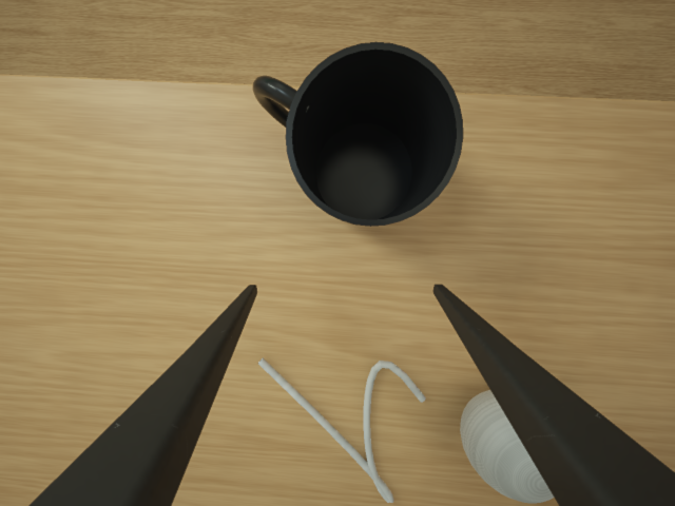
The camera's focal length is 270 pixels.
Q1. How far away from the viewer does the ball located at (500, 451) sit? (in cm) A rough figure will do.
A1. It's 17 cm away.

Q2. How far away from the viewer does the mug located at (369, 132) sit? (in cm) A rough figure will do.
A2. It's 21 cm away.

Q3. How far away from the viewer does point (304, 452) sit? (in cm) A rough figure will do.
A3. It's 24 cm away.

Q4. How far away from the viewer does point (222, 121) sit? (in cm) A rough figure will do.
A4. It's 21 cm away.

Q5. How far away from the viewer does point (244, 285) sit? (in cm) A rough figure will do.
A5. It's 23 cm away.

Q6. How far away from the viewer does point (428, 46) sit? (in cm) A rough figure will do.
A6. It's 76 cm away.

